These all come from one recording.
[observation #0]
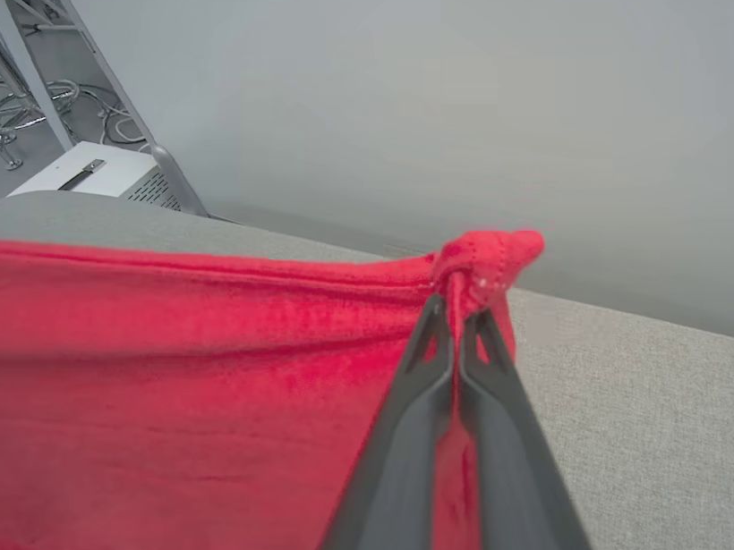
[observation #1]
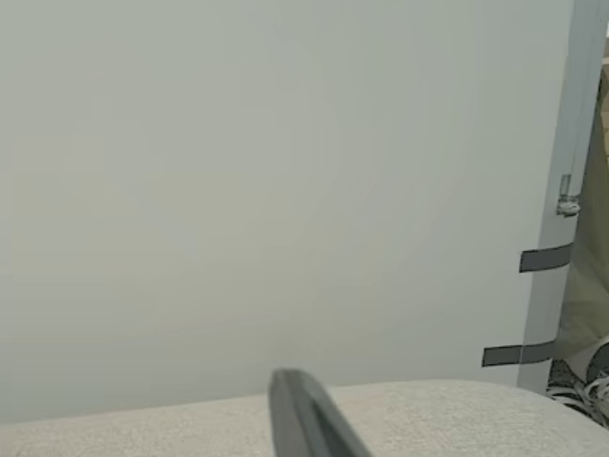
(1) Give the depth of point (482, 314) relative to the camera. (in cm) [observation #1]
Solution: 71.7 centimeters.
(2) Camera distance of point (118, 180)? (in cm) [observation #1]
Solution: 60.0 centimeters.
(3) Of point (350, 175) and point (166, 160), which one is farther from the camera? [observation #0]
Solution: Point (166, 160).
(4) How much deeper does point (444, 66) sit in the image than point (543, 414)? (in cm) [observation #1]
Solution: 13.5 centimeters.
